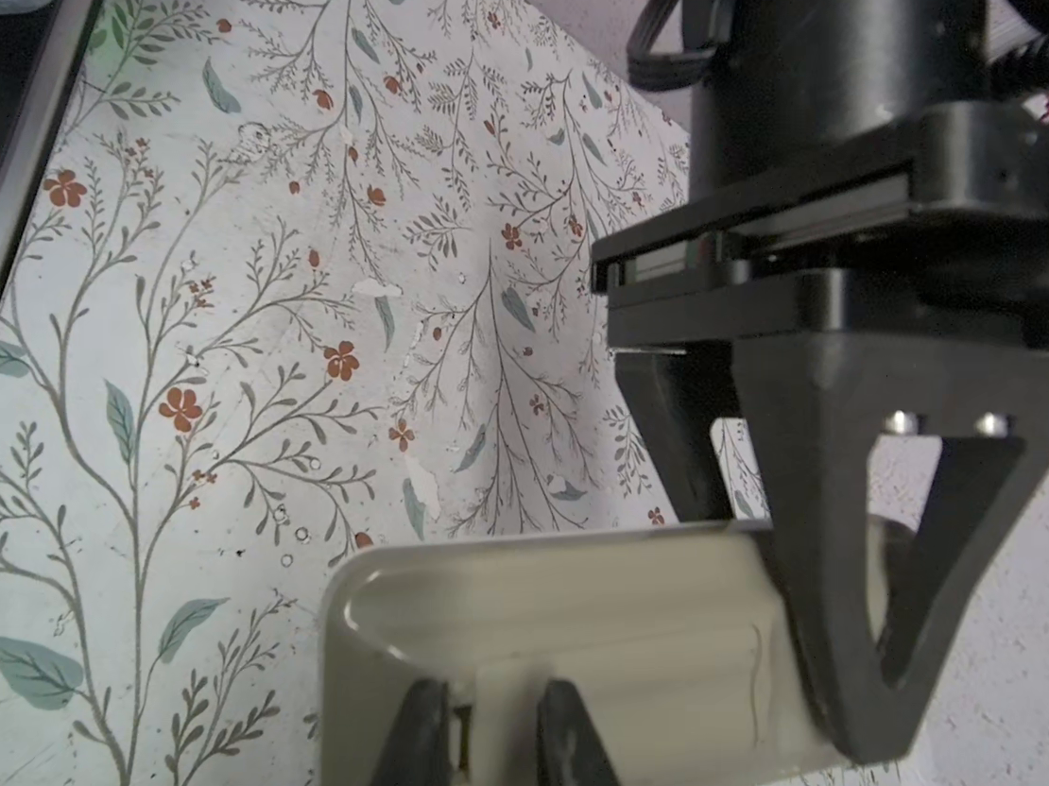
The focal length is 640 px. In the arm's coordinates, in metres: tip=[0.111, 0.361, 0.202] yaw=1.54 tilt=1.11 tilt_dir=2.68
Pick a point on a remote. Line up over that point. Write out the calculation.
Remote: at (507, 739)
Spot straight below the gripper: (477, 717)
Gap right in the picture ≈ 0.006 m
Gap up in the picture ≈ -0.003 m
Picture right, in the arm's axes = (cos(yaw), sin(yaw)) = (cos(1.54), sin(1.54)) = (0.031, 1.000)
Picture up, in the arm's axes = (-sin(yaw), cos(yaw)) = (-1.000, 0.031)
Move = gap right × picture right + gap up × picture up = 0.006 × (0.031, 1.000) + (-0.003) × (-1.000, 0.031) = (0.003, 0.006) m
Goal = tip + move = (0.111, 0.361) + (0.003, 0.006) = (0.114, 0.367) m
Length of the move = √(0.003² + 0.006²) = 0.007 m
Lined up before the move (within 0.02 m)? 0.007 < 0.02, so yes
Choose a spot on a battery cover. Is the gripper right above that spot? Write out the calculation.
Battery cover: at (637, 689)
Spot straight below the gripper: (477, 717)
Gap right in the picture ≈ 0.028 m
Gap up in the picture ≈ 0.004 m
Picture right, in the arm's axes = (cos(yaw), sin(yaw)) = (cos(1.54), sin(1.54)) = (0.031, 1.000)
Picture up, in the arm's axes = (-sin(yaw), cos(yaw)) = (-1.000, 0.031)
Move = gap right × picture right + gap up × picture up = 0.028 × (0.031, 1.000) + 0.004 × (-1.000, 0.031) = (-0.003, 0.028) m
Goal = tip + move = (0.111, 0.361) + (-0.003, 0.028) = (0.108, 0.389) m
Length of the move = √((-0.003)² + 0.028²) = 0.028 m
Lined up (within 0.02 m)? 0.028 ≥ 0.02, so no
